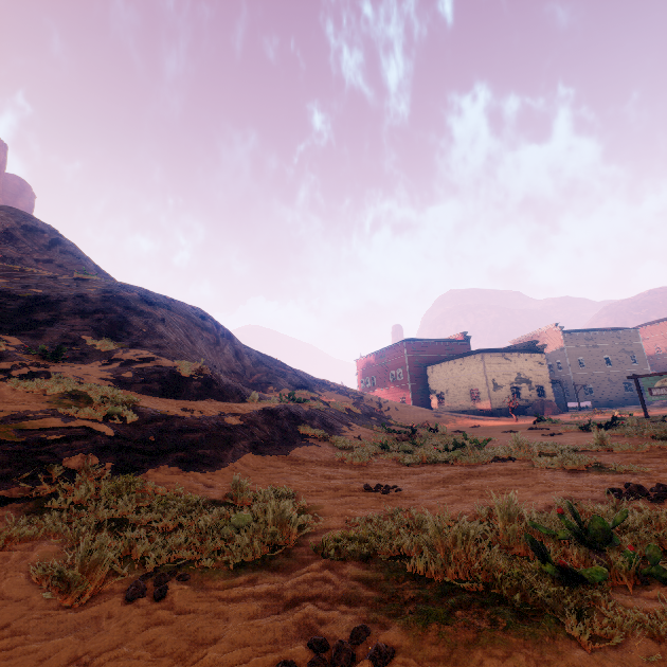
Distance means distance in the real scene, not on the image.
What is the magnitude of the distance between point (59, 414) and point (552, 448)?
1053cm

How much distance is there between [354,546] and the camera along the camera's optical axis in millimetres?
2924

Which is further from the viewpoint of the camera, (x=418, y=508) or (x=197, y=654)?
(x=418, y=508)

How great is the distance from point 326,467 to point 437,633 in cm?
570

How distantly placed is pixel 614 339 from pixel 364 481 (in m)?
61.0

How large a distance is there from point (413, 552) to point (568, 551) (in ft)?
3.77

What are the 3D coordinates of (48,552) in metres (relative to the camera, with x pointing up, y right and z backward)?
(-1.98, -2.58, -3.08)

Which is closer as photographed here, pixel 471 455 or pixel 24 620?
pixel 24 620

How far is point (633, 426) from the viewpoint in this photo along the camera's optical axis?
12.3 meters

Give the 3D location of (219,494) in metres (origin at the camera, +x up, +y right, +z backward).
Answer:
(-2.39, -1.68, -5.01)

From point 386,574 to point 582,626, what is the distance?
1230 millimetres

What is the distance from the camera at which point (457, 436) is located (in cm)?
1342

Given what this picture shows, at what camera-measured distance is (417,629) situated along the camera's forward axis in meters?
1.89

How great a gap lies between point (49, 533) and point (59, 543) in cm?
29

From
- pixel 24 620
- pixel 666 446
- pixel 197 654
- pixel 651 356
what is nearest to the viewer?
pixel 197 654

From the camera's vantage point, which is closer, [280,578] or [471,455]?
[280,578]

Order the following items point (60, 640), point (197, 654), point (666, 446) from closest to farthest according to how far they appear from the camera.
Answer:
point (197, 654)
point (60, 640)
point (666, 446)

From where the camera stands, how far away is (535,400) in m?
39.0

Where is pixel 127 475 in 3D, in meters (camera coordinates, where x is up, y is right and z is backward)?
(-2.16, -3.11, -5.13)

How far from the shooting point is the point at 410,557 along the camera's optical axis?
281cm

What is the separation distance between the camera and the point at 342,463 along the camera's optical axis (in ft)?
26.8

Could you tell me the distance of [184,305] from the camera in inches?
939

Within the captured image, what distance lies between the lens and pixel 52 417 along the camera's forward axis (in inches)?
228
